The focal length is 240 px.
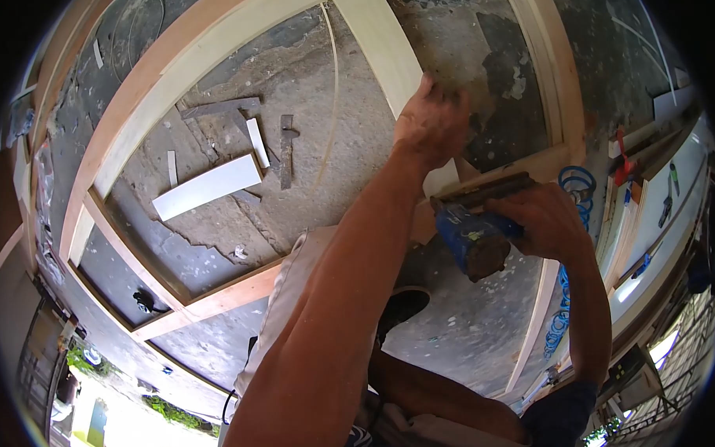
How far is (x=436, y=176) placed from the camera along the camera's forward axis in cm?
34.9

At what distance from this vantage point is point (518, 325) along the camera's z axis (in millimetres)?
694

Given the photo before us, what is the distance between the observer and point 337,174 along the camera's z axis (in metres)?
0.383

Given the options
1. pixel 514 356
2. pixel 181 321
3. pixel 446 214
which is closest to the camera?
pixel 446 214

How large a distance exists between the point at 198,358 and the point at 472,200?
1.046m

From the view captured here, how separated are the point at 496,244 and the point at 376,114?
0.243 metres

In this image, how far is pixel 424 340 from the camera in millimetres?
662

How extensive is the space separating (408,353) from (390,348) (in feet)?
0.280

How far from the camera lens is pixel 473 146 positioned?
367 millimetres

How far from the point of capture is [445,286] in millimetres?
537

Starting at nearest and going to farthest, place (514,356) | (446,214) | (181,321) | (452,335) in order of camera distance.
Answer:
(446,214) < (181,321) < (452,335) < (514,356)

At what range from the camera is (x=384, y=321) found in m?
0.481

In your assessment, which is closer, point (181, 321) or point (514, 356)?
point (181, 321)

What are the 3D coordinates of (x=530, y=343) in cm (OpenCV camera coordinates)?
(76.6, 50.9, 77.0)

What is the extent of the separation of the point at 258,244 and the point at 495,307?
0.660 m

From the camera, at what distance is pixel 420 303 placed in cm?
51.4

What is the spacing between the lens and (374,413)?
0.278m

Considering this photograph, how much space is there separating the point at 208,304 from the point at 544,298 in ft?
3.196

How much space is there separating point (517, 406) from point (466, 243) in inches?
118.78

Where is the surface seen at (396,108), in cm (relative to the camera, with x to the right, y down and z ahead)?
(5.2, -15.4, 29.8)

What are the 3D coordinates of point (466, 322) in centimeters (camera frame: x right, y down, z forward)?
(32.9, 29.1, 63.1)

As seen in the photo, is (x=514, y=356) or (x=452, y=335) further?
(x=514, y=356)
